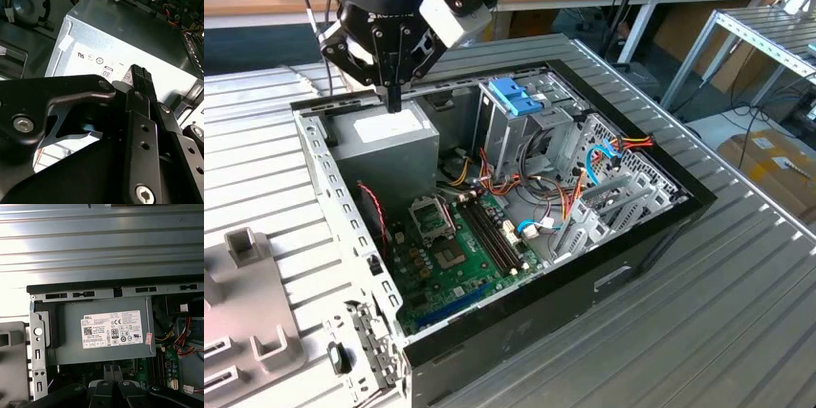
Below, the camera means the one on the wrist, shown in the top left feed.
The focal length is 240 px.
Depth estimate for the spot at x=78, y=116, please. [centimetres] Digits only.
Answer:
11.1
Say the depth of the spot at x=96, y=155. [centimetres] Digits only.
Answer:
8.1
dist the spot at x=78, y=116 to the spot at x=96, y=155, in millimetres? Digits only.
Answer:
34
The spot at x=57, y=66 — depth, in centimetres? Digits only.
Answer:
21.9
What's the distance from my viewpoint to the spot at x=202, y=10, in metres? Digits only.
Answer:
0.242
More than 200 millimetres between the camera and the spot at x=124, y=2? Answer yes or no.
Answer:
Yes
